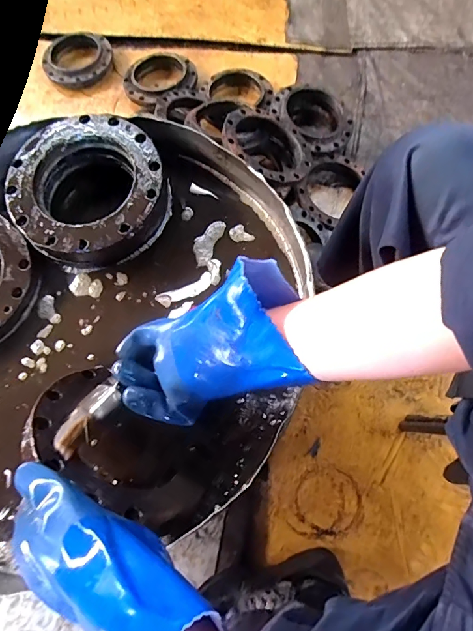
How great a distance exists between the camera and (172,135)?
575 mm

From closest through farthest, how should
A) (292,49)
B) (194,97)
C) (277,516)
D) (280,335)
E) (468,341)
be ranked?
1. (468,341)
2. (280,335)
3. (277,516)
4. (194,97)
5. (292,49)

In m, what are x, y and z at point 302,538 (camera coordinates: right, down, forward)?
(0.119, 0.400, 0.722)

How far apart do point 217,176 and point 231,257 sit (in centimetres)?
13.5

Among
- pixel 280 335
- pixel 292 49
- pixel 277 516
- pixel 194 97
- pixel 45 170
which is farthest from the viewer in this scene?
pixel 292 49

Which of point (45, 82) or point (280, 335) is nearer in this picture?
point (280, 335)

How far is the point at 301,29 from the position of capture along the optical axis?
1168mm

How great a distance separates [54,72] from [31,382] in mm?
1046

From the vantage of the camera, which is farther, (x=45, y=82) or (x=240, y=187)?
(x=45, y=82)

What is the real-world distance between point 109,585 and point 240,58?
50.04 inches

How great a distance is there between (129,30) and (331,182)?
2.644ft

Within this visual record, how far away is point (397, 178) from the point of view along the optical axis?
0.41 metres

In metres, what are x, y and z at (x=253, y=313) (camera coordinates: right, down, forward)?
(0.014, -0.001, 0.321)

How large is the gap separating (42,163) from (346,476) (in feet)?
2.36

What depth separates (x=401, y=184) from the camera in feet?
1.32

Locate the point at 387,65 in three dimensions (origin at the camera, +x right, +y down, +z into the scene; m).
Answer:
(0.415, -0.688, 1.108)

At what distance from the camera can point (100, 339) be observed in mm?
509

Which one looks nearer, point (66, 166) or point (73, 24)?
point (66, 166)

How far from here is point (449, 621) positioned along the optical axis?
33.1 cm

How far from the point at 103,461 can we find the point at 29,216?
314mm

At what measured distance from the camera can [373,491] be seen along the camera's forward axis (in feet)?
2.44

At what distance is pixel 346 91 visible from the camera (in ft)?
3.56

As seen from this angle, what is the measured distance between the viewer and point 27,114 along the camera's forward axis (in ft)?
3.90
